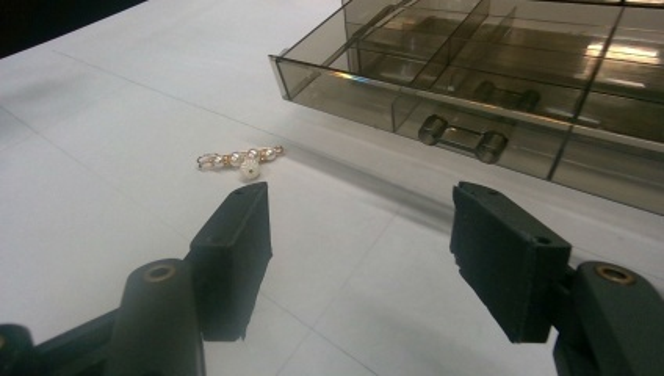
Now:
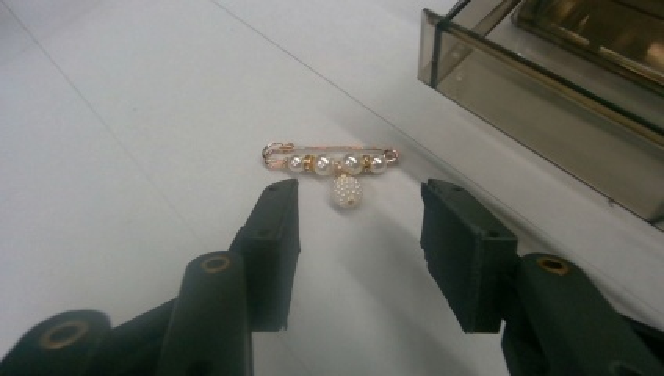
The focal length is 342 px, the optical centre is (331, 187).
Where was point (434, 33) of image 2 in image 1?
[276, 66]
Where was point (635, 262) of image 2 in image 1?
[419, 175]
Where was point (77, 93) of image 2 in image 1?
[63, 151]
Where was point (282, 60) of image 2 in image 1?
[212, 115]
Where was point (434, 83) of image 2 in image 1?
[290, 97]
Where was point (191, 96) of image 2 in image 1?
[148, 141]
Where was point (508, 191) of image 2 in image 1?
[349, 156]
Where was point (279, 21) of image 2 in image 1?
[210, 97]
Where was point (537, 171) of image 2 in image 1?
[366, 144]
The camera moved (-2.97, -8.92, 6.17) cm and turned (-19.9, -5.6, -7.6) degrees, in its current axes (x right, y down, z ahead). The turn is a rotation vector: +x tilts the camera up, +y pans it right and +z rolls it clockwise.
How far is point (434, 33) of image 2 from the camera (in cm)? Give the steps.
In image 1: (276, 66)
Lens distortion: small
Without the rotation = (276, 66) rotated by (19.9, 5.6, 7.6) degrees = (331, -97)
Parallax in y = -97 - 33 = -130 px
Pixels from centre = -97 - 187 = -284 px
Depth = (focal length · move down - pixels from centre · move ahead) / parallax = (342 · (-8.92) - (-284) · 6.17) / (-130) = (-3050.64 - (-1752.28)) / (-130) = -1298.36 / (-130) = 10.0 cm
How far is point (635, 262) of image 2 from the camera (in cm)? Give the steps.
In image 1: (419, 175)
Lens distortion: small
Without the rotation = (419, 175) rotated by (19.9, 5.6, 7.6) degrees = (473, 63)
Parallax in y = 63 - 262 = -199 px
Pixels from centre = 63 - 187 = -124 px
Depth = (focal length · move down - pixels from centre · move ahead) / parallax = (342 · (-8.92) - (-124) · 6.17) / (-199) = (-3050.64 - (-765.08)) / (-199) = -2285.56 / (-199) = 11.5 cm
